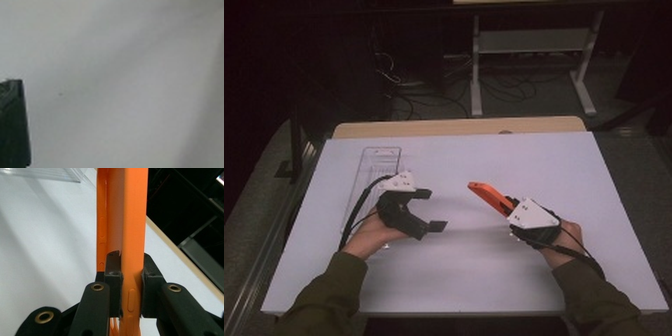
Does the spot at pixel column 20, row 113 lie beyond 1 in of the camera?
yep
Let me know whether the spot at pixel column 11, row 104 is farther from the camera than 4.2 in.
nope
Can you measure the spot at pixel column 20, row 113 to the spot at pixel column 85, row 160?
around 4.3 in
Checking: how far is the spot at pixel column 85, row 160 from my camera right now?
around 7.5 in
